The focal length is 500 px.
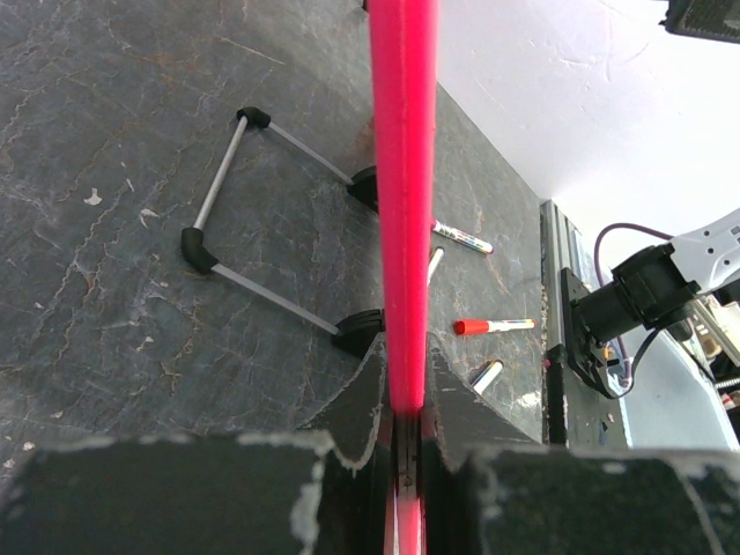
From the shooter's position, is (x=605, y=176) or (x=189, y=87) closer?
(x=189, y=87)

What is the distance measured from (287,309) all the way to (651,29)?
68.5cm

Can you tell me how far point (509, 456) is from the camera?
0.033 meters

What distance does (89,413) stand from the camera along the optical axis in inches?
7.88

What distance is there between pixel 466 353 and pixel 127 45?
1.044 ft

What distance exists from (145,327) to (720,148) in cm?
85.0

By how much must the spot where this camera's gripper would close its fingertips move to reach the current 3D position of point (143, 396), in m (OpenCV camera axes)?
(-0.105, 0.030, 0.068)

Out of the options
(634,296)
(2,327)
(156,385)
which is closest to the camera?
(2,327)

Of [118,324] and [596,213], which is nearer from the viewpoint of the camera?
[118,324]

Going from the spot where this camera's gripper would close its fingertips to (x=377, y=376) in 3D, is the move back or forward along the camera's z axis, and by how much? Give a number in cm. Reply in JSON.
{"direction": "back", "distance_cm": 4.3}

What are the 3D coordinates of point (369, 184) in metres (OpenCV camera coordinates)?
(0.001, -0.077, 0.415)

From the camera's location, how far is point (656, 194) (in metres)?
0.802

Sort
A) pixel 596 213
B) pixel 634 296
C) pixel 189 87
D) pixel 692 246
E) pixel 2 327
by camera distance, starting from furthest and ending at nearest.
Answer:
pixel 596 213, pixel 634 296, pixel 692 246, pixel 189 87, pixel 2 327

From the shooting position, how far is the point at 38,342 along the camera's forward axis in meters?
0.202

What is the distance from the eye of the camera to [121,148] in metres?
0.278

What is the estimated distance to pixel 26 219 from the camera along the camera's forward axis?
0.224 meters

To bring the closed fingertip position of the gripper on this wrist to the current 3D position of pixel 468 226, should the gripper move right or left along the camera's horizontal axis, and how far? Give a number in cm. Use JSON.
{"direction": "right", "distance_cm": 9.8}

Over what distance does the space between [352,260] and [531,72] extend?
54.5cm

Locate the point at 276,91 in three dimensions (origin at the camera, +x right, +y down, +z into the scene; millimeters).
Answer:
(-74, -150, 414)

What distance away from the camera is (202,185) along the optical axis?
30.4 centimetres

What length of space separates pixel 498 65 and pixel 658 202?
1.179ft

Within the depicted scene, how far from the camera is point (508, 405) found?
408mm

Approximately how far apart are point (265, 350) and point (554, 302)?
0.433 m

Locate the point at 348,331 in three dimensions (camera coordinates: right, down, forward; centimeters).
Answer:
(-1.2, 3.3, 31.0)

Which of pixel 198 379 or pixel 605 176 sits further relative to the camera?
pixel 605 176

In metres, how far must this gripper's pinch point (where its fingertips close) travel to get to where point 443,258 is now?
0.319

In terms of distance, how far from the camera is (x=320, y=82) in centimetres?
47.7
